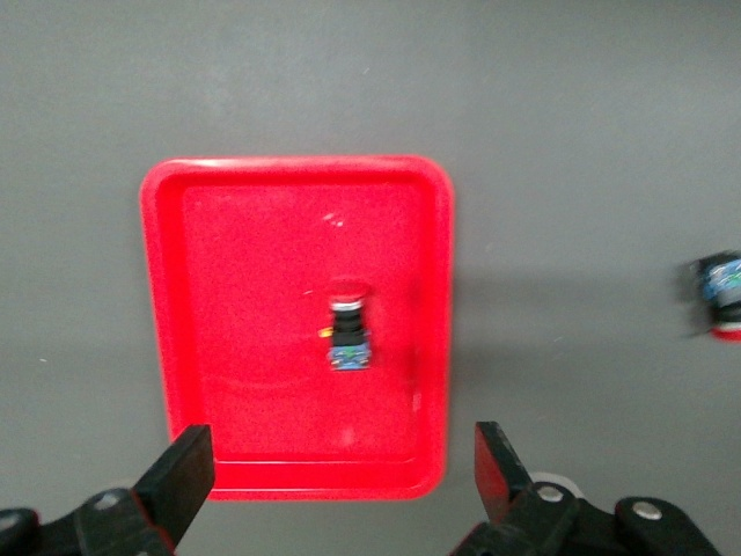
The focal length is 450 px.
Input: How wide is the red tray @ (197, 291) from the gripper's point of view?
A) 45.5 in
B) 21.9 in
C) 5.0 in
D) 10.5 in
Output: D) 10.5 in
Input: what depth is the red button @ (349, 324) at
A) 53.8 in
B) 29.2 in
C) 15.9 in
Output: C) 15.9 in
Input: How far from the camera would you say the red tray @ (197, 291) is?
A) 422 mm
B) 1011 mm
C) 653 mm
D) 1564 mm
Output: A) 422 mm
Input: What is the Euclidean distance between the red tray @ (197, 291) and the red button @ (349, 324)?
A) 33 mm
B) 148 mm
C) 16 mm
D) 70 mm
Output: B) 148 mm
